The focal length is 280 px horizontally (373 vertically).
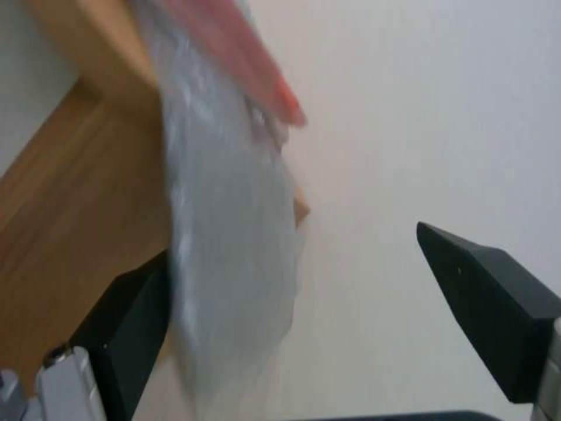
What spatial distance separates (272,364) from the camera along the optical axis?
1.260 feet

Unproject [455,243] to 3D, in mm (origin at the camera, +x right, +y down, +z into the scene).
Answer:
(61, 8, 98)

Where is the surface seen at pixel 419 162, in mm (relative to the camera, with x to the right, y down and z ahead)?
(173, -48, 355)

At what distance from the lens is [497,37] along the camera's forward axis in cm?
34.2

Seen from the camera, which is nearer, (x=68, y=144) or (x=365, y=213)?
(x=68, y=144)

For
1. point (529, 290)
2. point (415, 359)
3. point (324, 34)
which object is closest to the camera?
point (529, 290)

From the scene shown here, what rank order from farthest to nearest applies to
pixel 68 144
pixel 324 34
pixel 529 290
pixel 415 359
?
pixel 324 34
pixel 415 359
pixel 68 144
pixel 529 290

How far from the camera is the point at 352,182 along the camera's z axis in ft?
1.230

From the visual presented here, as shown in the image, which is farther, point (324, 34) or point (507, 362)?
point (324, 34)

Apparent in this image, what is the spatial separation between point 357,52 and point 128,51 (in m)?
0.357

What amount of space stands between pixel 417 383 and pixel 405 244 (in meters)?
0.124

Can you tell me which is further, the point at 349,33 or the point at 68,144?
the point at 349,33

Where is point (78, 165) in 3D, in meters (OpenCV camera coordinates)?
(-0.076, -0.013, 0.105)

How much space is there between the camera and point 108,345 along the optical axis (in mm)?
70

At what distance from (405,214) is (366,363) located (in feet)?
0.485

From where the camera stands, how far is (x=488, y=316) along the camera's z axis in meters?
0.084

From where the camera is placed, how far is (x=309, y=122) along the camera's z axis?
39.7 cm

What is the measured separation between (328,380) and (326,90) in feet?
0.955

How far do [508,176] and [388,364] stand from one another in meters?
0.218

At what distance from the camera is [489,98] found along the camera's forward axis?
0.340 meters

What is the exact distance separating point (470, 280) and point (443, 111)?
317 millimetres

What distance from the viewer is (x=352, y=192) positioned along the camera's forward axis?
0.374 meters

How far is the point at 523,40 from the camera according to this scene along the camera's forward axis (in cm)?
33.5
